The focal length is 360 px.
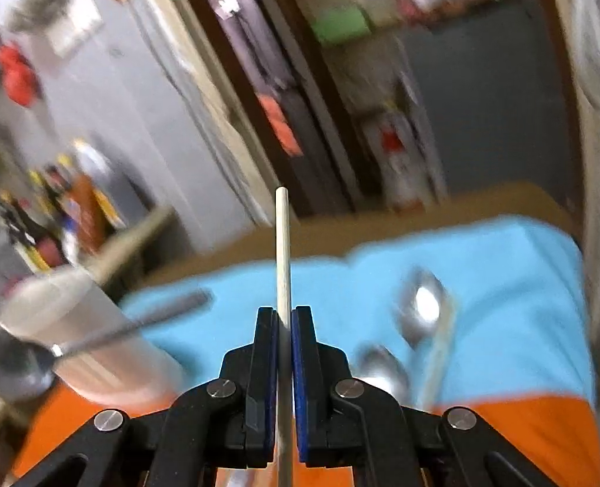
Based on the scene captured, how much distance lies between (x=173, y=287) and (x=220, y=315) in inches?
4.19

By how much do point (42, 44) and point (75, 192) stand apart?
0.400 m

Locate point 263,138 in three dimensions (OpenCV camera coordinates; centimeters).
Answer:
(-7.8, -22.7, 75.7)

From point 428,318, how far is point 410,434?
18.1cm

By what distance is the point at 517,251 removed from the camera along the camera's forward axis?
0.238 m

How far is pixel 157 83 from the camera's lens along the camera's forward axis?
2.104 ft

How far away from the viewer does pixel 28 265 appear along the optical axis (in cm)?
80.4

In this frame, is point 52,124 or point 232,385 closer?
point 232,385

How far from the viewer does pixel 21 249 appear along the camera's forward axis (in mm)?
775

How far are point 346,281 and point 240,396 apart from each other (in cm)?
23.3

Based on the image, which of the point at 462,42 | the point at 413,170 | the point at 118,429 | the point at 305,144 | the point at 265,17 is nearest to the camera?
the point at 118,429

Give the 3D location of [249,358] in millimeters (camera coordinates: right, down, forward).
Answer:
(-14, 31, 95)

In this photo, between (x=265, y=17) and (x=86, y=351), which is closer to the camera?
(x=86, y=351)

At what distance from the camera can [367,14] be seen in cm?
151.4

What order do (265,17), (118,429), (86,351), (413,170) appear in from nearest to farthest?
1. (118,429)
2. (86,351)
3. (265,17)
4. (413,170)

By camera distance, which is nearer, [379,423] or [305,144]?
[379,423]

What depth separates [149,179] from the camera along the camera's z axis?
79.4cm

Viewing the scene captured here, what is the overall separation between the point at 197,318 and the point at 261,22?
3.846 feet

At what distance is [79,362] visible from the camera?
0.242 meters

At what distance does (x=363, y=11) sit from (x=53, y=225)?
1.633 meters

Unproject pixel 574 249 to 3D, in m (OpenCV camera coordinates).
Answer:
(0.226, 0.008, 0.235)

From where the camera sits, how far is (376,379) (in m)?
0.221

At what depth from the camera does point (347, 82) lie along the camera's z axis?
5.716 feet
